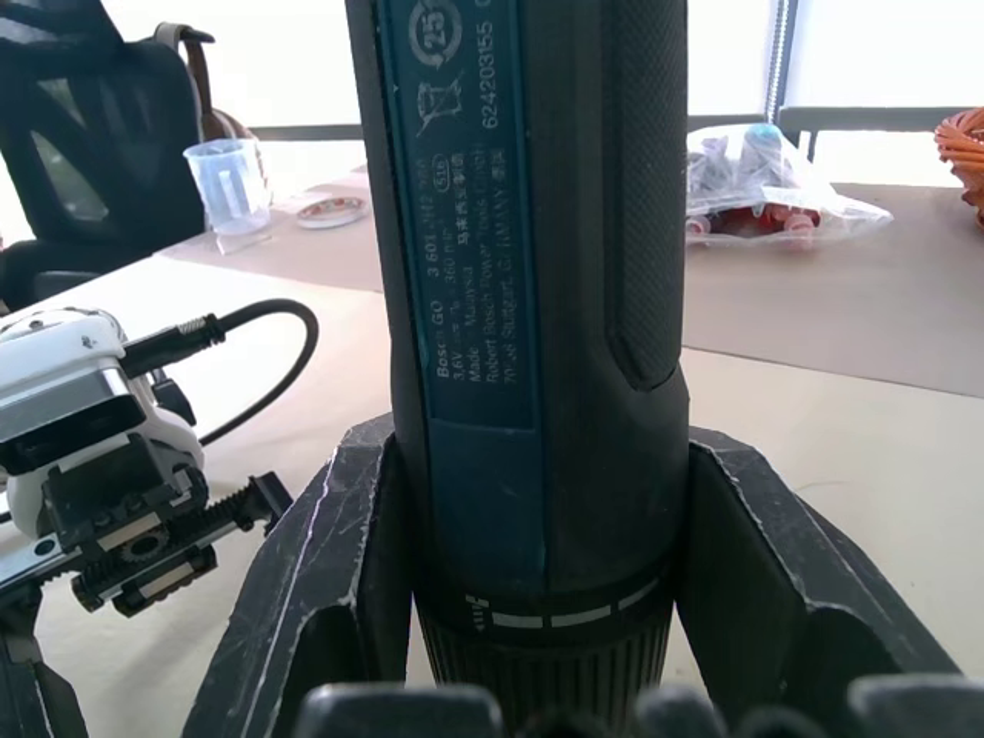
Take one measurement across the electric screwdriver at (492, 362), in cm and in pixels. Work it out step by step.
Actual span ≈ 3.2 cm
Opposite edges: (392, 363), (677, 362)
Apparent span = √((677 - 392)² + (363 - 362)²) = 285 px
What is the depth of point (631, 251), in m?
0.061
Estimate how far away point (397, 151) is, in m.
0.061
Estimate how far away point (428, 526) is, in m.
0.074
